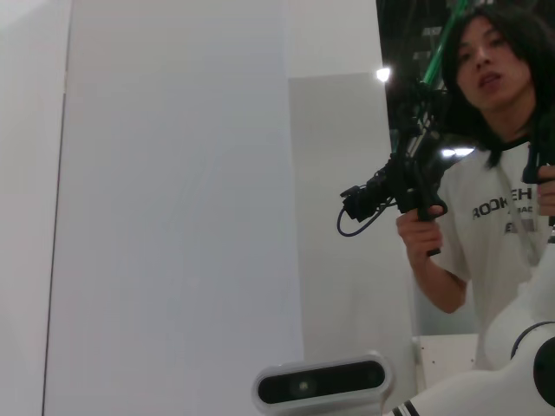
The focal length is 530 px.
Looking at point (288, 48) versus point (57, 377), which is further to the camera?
point (288, 48)

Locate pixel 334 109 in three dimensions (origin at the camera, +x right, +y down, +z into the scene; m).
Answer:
(0.234, -0.380, 1.984)

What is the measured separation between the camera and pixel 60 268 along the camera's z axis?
84.8 cm

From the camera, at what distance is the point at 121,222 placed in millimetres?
876

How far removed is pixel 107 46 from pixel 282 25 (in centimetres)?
32.7

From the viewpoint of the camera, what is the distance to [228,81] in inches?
38.02

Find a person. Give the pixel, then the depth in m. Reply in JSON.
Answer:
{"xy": [494, 198], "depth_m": 1.100}

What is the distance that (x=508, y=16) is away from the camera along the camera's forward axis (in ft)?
3.397

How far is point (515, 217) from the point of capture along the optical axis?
41.96 inches

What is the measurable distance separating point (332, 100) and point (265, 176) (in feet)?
3.827

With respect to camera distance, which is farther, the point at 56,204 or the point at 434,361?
the point at 434,361

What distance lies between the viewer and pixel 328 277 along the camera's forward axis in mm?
1761

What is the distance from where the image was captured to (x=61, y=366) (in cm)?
80.2

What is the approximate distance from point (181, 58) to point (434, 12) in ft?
13.459

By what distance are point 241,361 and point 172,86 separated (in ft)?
1.636

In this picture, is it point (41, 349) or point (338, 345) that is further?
point (338, 345)

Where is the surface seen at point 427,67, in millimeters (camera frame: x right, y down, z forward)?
(1466, -1352, 5003)

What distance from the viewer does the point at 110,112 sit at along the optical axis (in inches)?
36.89
